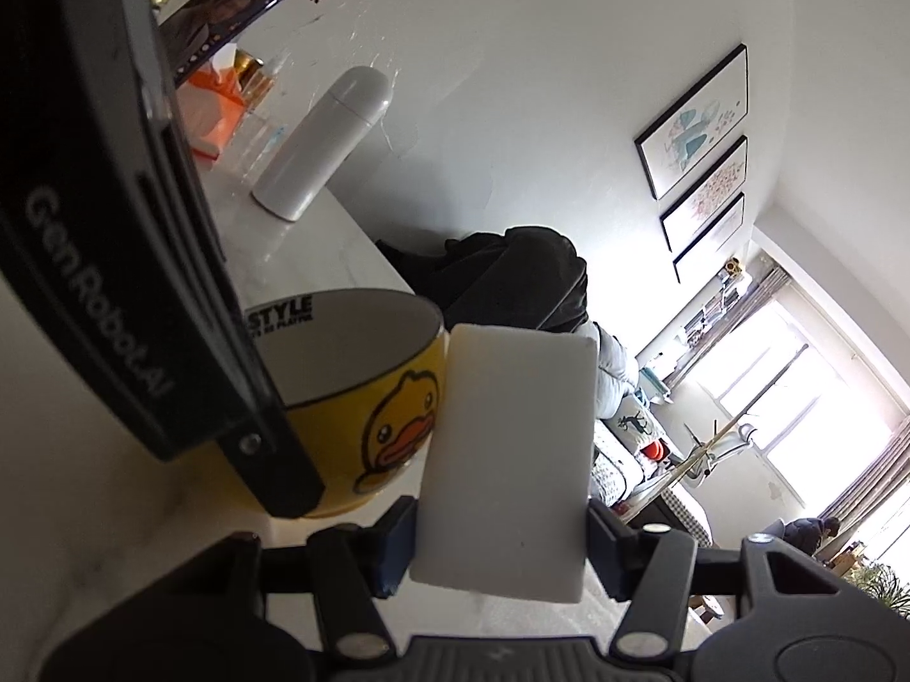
| closer to camera (the white sponge block located at column 506, row 476 vs the white cylindrical bottle located at column 356, row 101) | The white sponge block. |
| required jaw opening for the white sponge block located at column 506, row 476 | 49 mm. |
